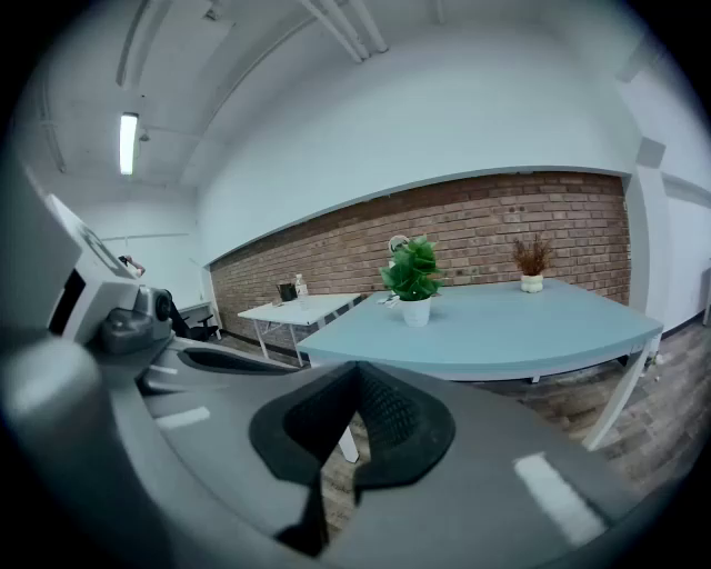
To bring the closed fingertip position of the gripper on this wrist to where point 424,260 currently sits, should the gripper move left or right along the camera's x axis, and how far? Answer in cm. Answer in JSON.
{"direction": "right", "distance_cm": 19.9}

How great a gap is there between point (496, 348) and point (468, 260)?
75.5 centimetres

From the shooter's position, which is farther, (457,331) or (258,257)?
(258,257)

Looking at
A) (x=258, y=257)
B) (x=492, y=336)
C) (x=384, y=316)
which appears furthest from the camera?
(x=258, y=257)

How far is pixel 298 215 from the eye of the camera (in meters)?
1.260

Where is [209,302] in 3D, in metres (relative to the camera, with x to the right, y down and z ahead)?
(-2.921, 0.421, 2.650)

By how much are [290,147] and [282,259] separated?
41.84 inches

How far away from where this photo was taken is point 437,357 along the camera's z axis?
13.66 inches

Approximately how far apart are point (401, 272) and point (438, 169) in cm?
74.7

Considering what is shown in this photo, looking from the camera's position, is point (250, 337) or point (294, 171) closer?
point (294, 171)

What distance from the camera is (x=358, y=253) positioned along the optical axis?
1.233 meters

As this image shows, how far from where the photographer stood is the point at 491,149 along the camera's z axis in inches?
24.83

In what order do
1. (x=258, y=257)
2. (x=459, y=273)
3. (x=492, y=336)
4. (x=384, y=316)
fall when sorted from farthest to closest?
1. (x=258, y=257)
2. (x=459, y=273)
3. (x=384, y=316)
4. (x=492, y=336)

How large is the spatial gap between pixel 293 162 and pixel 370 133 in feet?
2.276

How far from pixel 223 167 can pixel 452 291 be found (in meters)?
3.125

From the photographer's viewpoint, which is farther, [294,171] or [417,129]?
[294,171]

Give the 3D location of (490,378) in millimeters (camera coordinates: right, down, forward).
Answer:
(285, 208, 274)

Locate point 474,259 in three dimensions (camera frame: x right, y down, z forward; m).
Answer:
(0.711, -0.134, 0.895)

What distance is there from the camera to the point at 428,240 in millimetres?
1006

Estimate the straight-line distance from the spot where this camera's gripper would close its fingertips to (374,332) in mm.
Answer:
451

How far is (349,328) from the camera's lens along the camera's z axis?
0.610m

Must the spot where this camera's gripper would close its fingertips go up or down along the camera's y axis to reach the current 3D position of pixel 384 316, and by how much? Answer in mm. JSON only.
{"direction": "down", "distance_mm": 91}

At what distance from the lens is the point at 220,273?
2435 millimetres

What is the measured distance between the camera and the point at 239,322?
7.808 feet

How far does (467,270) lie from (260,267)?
2.030 meters

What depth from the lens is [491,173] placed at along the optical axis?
71.5cm

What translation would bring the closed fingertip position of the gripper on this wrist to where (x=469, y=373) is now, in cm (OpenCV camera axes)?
(24.8, 14.7, 19.0)
